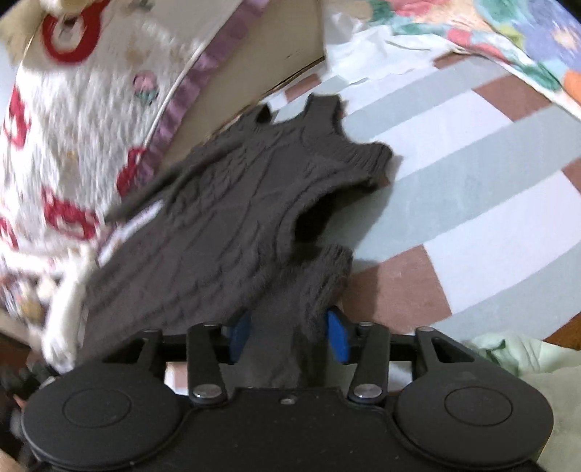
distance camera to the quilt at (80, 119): 439 millimetres
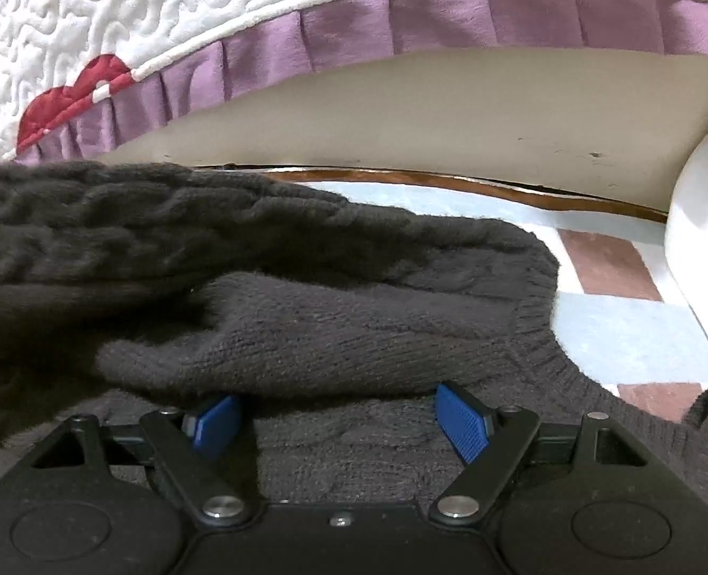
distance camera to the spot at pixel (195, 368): 111 millimetres
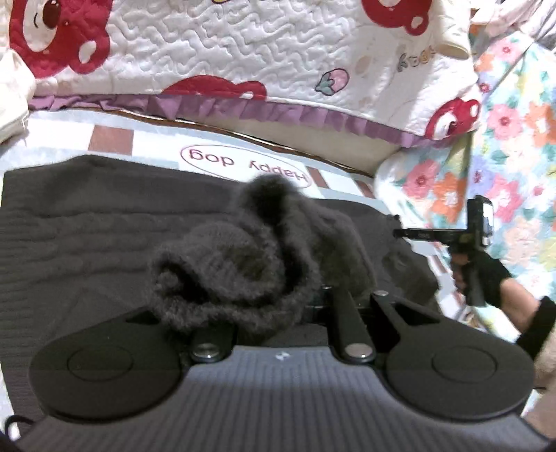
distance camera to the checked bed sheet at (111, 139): 303 millimetres
